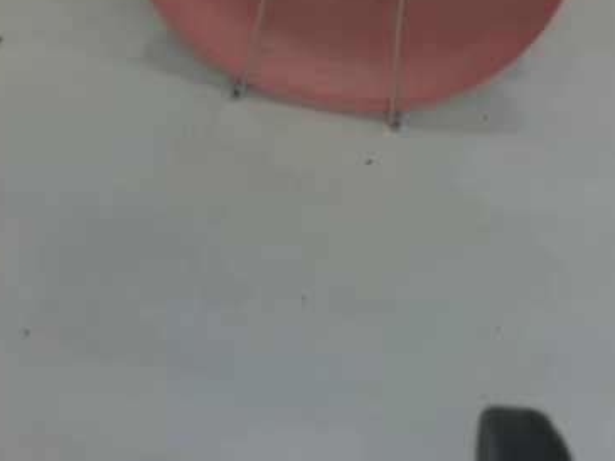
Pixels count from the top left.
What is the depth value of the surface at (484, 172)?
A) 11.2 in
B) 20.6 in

B)

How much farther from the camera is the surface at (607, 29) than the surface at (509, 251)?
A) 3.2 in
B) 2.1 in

A)

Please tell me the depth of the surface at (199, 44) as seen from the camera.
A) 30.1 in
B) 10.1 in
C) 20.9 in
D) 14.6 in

C)

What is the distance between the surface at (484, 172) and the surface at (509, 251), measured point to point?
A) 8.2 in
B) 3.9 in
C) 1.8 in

C)

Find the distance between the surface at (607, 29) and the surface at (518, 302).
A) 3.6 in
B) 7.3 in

B)

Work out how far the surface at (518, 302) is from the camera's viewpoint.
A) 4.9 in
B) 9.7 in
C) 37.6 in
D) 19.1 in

D)

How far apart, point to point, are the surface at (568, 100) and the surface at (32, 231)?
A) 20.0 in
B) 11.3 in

B)

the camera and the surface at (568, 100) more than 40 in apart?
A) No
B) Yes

A)

